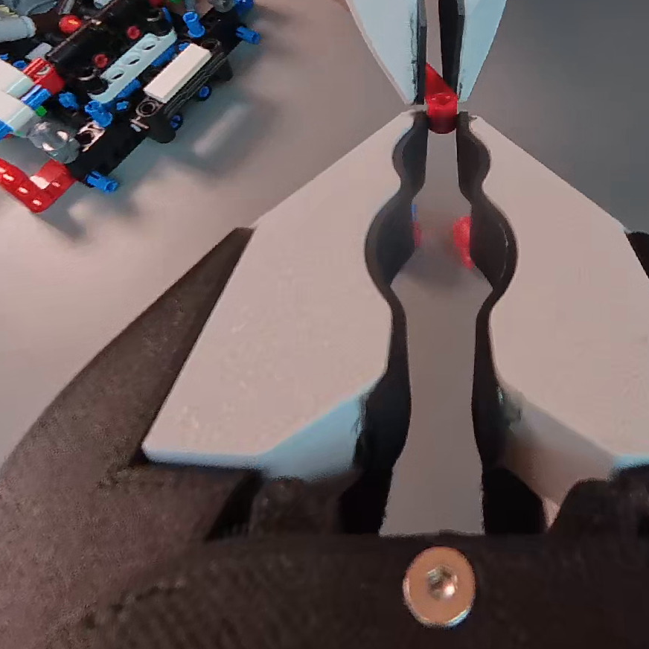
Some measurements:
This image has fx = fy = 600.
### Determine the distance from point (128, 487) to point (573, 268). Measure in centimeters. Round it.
6 centimeters

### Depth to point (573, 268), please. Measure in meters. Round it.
0.08 meters

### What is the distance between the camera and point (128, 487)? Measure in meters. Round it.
0.07 meters

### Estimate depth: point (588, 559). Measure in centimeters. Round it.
5 centimeters

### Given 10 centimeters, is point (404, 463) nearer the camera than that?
no

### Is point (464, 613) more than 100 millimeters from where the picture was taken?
no

